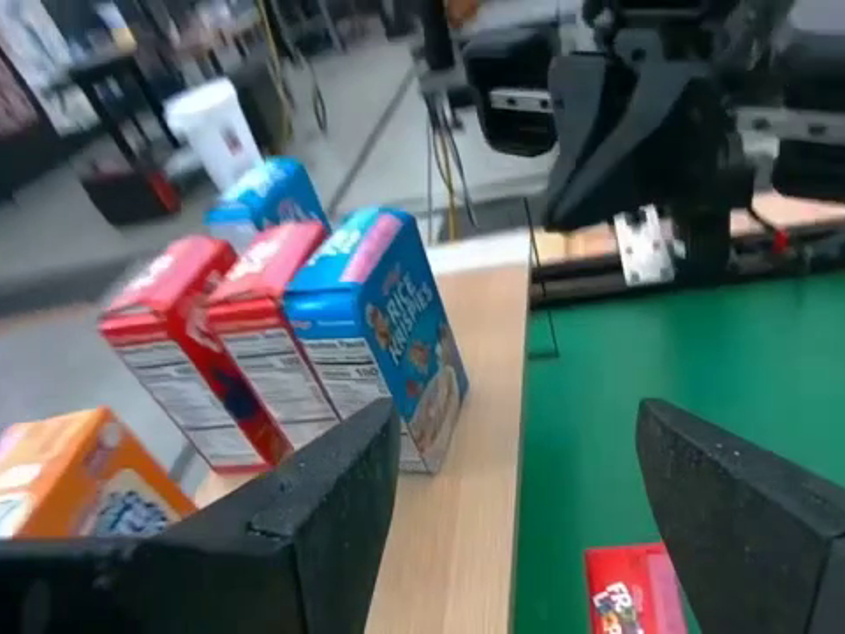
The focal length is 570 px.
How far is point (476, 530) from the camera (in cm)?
27.6
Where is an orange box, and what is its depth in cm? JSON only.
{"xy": [69, 481], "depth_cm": 19.8}
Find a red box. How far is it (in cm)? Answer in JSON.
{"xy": [164, 342], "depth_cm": 27.9}
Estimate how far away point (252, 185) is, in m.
0.373
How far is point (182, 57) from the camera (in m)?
3.700
